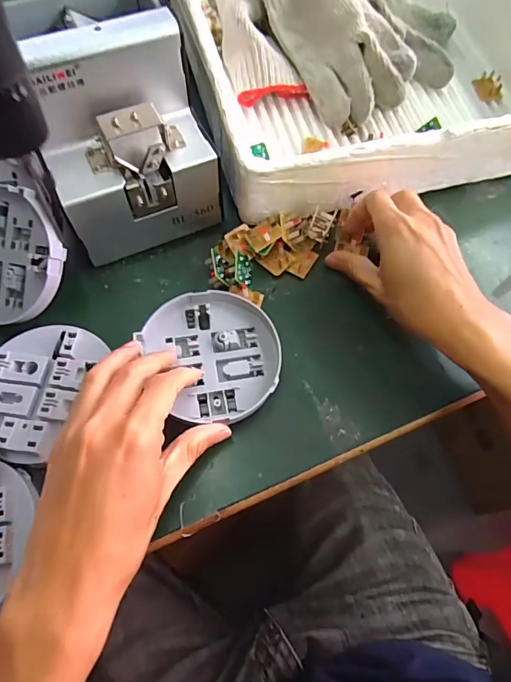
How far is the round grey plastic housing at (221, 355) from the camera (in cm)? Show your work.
Opposite edges: (134, 340), (280, 340)
Actual size ≈ 11.0 cm
Size in the image = 280 - 134 = 146 px
Focal length ≈ 430 px
Distance from the camera = focal length · actual size / size in the image = 430 · 11.0 / 146 = 32.4 cm
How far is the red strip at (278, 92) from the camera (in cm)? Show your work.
Opposite edges: (237, 99), (306, 88)
Actual size ≈ 7.0 cm
Size in the image = √((306 - 237)² + (99 - 88)²) = 70 px
Distance from the camera = focal length · actual size / size in the image = 430 · 7.0 / 70 = 43.0 cm
